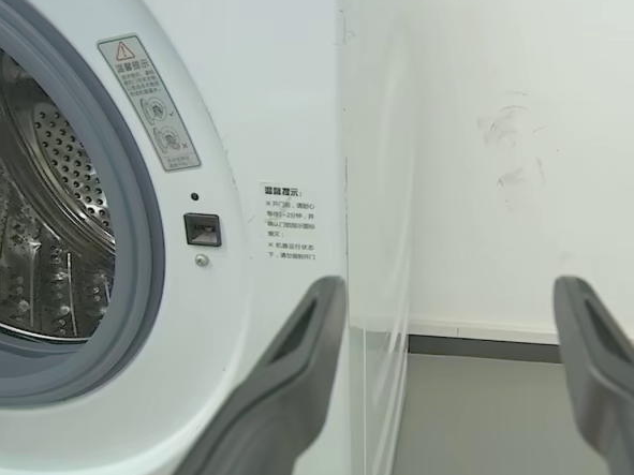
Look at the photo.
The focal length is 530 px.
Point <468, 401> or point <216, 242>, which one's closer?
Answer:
Point <216, 242> is closer to the camera.
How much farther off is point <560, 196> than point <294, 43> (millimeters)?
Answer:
Close to 564 millimetres.
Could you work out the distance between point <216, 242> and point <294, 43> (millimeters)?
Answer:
Best guess: 142 millimetres.
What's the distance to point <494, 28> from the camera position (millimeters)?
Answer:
About 801 millimetres from the camera.
